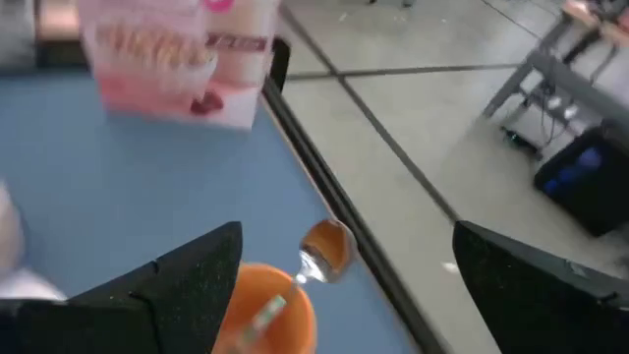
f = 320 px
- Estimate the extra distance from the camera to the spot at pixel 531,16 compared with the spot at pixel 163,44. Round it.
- about 418 centimeters
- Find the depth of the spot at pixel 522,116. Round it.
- about 253 centimeters
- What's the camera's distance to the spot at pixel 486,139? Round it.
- about 222 centimeters
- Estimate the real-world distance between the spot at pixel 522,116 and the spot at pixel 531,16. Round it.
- about 307 centimeters
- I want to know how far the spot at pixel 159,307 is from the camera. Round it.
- about 6 centimeters
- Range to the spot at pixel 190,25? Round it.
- about 33 centimeters
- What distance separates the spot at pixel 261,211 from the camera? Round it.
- about 37 centimeters
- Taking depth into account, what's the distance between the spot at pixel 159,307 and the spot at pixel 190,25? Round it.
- about 34 centimeters
